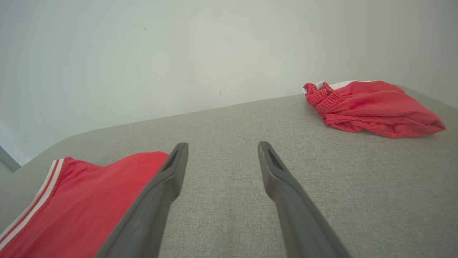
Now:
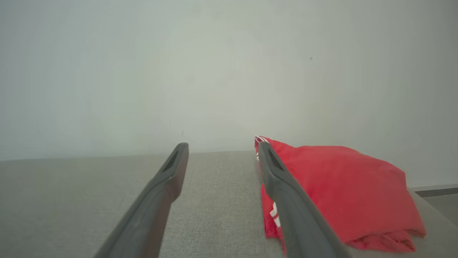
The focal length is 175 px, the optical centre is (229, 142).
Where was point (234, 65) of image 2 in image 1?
[262, 16]
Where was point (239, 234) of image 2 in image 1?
[286, 139]
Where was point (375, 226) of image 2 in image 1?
[406, 115]
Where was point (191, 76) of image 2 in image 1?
[223, 34]
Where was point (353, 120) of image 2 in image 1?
[389, 55]
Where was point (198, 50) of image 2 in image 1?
[227, 7]
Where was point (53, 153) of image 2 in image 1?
[115, 125]
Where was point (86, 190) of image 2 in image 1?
[158, 132]
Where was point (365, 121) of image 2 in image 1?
[403, 55]
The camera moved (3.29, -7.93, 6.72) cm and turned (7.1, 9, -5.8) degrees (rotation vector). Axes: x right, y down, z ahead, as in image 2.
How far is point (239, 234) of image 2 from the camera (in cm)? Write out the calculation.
Same point in image 1: (286, 139)
Lens distortion: small
Without the rotation = (286, 139) rotated by (-7.1, -9, 5.8) degrees = (256, 165)
Parallax in y = 165 - 234 = -69 px
Pixels from centre = 165 - 142 = 23 px
Depth = (focal length × move down - pixels from centre × move ahead) / parallax = (175 × (-7.93) - 23 × 6.72) / (-69) = (-1387.75 - 154.56) / (-69) = -1542.31 / (-69) = 22.4 cm
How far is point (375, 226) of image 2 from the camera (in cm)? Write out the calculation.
Same point in image 1: (406, 115)
Lens distortion: too large to triangulate
Estimated depth ≈ 19.2 cm
